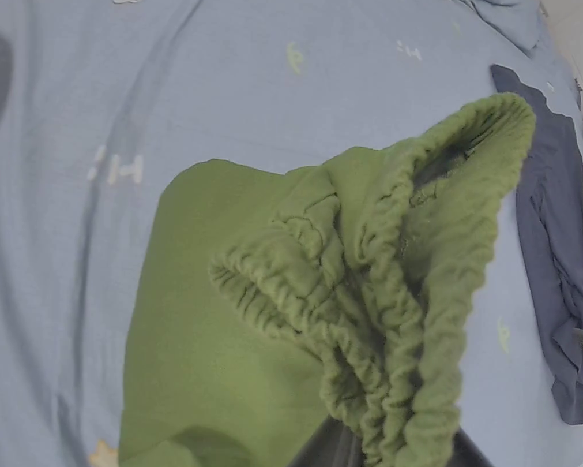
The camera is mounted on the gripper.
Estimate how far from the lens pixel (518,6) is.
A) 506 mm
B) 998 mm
A
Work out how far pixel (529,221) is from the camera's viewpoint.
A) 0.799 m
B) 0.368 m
B
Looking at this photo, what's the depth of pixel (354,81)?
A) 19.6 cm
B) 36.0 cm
B
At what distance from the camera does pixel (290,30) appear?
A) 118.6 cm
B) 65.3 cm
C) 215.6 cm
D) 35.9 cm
D
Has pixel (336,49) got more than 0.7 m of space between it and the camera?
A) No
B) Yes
A
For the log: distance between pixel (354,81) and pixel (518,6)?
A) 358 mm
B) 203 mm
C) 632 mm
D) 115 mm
C
